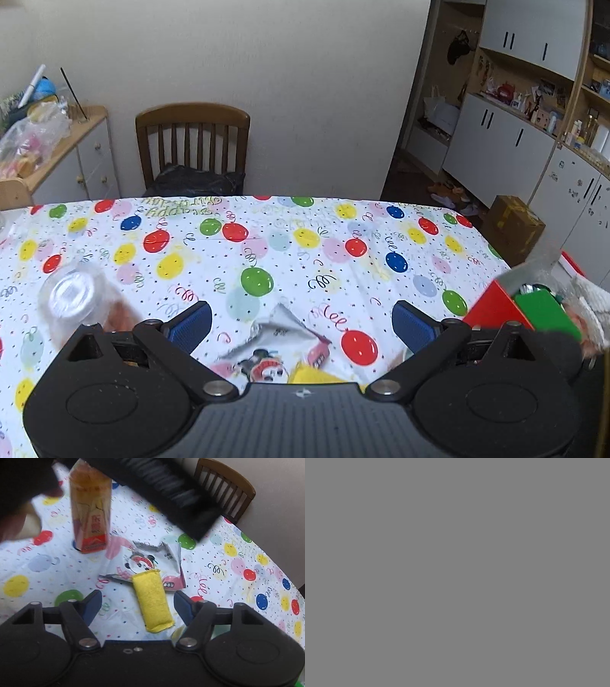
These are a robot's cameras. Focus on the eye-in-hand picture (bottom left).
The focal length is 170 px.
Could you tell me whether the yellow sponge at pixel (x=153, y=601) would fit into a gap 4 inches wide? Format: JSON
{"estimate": true}
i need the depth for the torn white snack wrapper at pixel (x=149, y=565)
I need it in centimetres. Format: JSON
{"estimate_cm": 27.5}
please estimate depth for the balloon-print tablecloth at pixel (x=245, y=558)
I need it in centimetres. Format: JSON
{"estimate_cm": 37.0}
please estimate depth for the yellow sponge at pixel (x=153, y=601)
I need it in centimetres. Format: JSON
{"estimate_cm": 23.1}
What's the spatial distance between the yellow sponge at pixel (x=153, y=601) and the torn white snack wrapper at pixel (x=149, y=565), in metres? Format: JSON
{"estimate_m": 0.065}
